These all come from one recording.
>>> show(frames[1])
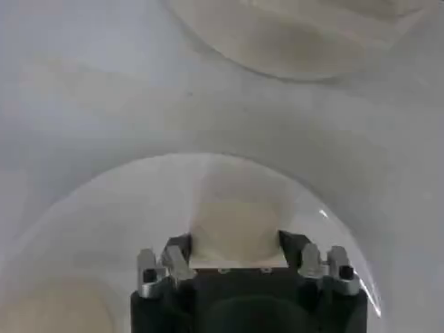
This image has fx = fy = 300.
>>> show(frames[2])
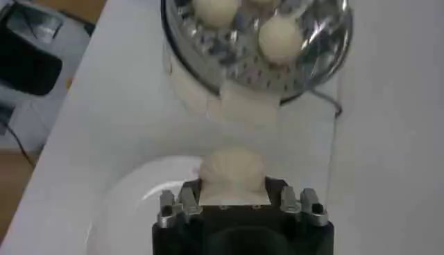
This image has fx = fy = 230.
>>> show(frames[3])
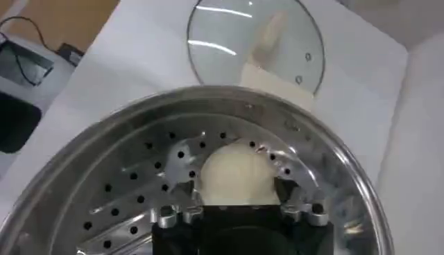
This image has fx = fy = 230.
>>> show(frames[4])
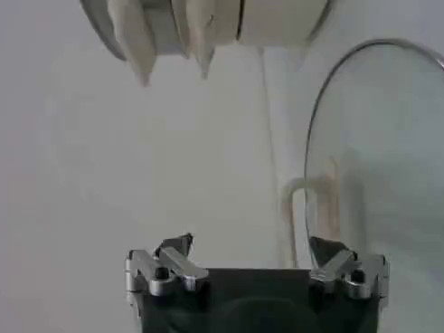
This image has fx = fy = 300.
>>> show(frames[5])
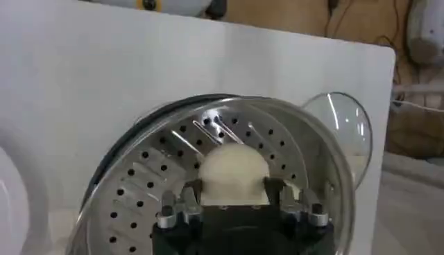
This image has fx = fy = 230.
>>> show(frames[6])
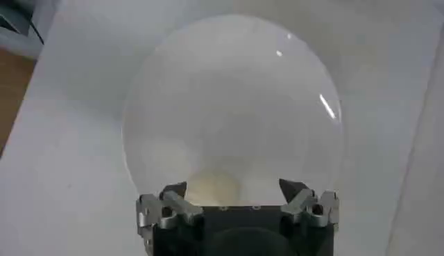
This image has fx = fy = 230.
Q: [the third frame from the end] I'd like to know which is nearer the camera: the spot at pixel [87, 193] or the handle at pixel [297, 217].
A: The handle at pixel [297, 217].
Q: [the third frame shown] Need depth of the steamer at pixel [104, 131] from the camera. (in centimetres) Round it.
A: 15 centimeters.
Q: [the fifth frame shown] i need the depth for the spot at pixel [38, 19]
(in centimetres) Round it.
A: 30 centimeters.
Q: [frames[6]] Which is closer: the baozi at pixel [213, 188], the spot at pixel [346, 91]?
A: The baozi at pixel [213, 188].
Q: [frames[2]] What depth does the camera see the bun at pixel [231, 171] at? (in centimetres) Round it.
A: 20 centimeters.
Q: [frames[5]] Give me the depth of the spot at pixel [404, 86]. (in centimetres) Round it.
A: 151 centimeters.
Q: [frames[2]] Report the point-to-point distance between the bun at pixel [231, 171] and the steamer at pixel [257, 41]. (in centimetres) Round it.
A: 27 centimeters.
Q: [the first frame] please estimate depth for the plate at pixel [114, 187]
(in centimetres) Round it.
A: 22 centimeters.
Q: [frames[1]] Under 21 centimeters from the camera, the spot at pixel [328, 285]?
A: Yes.
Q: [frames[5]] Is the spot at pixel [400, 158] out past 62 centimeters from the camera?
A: Yes.
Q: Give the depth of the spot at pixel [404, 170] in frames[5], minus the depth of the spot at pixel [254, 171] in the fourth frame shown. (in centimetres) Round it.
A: 52 centimeters.
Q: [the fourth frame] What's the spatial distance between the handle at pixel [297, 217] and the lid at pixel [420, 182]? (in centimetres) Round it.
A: 31 centimeters.
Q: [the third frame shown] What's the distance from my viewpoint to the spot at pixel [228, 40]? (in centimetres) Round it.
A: 43 centimeters.
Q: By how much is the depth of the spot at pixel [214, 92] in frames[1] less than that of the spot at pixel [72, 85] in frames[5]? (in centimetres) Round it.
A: 5 centimeters.
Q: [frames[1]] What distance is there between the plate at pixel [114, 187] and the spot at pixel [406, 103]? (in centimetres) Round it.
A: 29 centimeters.
